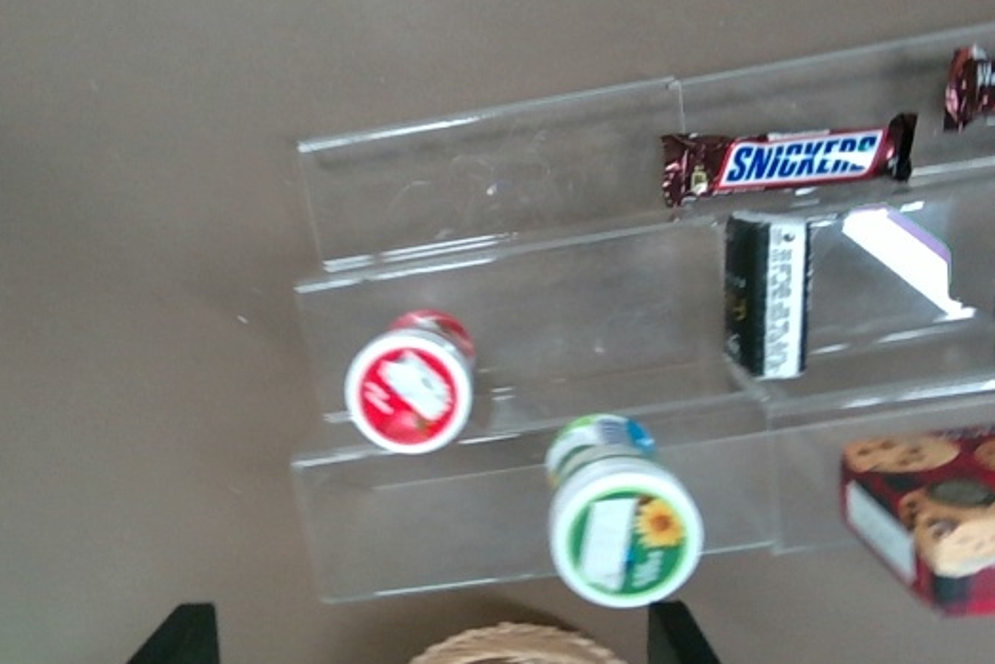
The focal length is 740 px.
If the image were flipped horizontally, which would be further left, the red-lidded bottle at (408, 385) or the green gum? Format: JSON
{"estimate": "the green gum"}

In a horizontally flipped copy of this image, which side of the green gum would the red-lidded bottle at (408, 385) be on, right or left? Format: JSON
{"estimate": "right"}

